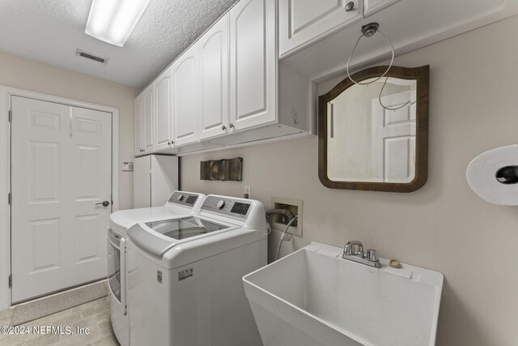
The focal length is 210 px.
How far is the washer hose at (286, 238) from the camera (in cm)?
146.3
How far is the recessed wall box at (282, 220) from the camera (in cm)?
149.2
